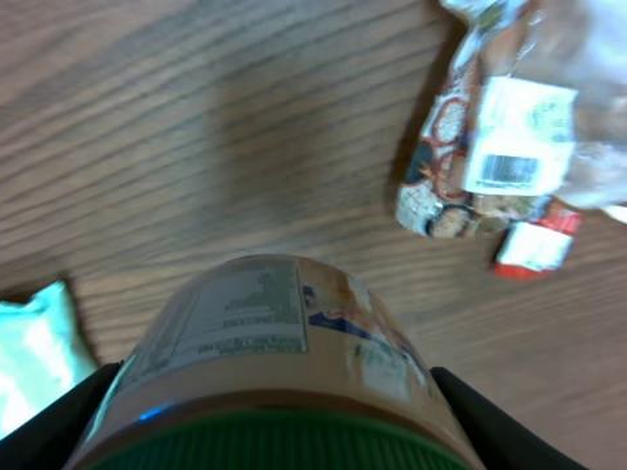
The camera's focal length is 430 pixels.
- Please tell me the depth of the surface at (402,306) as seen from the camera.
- 25.3 centimeters or so.
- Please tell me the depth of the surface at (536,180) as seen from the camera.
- 19.3 centimeters or so.
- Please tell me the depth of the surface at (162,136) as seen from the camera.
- 20.5 centimeters or so.
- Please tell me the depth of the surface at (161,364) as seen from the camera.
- 6.9 centimeters or so.
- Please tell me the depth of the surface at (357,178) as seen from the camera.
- 22.3 centimeters or so.
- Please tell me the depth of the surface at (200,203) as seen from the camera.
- 21.9 centimeters or so.
